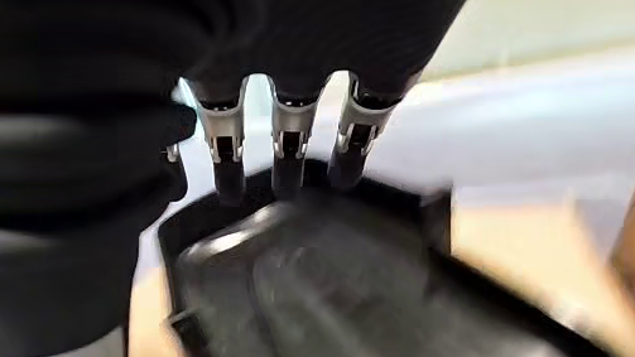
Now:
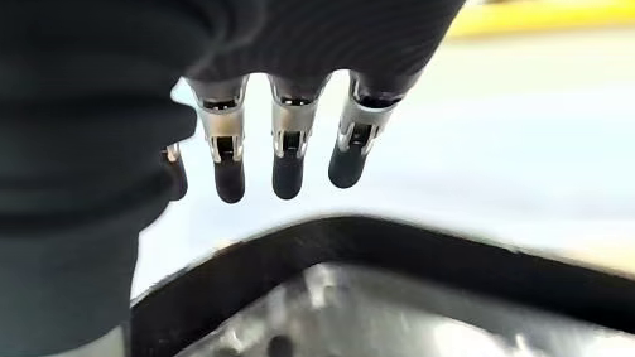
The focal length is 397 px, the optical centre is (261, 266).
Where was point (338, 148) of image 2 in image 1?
on the gripper
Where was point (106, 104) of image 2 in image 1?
on the gripper
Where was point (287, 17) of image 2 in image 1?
on the gripper
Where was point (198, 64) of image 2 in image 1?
on the gripper
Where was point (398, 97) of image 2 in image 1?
on the gripper
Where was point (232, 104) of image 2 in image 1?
on the gripper
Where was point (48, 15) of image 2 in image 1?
on the gripper
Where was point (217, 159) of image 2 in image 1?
on the gripper
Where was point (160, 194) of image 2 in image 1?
on the gripper
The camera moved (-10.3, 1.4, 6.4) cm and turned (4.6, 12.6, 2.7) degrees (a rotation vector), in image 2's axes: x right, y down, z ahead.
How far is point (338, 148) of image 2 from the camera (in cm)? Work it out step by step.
In image 1: it moves with the camera, so can't triangulate
Depth ≈ 15.7 cm
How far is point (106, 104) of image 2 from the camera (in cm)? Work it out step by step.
In image 1: it moves with the camera, so can't triangulate
Depth ≈ 4.9 cm
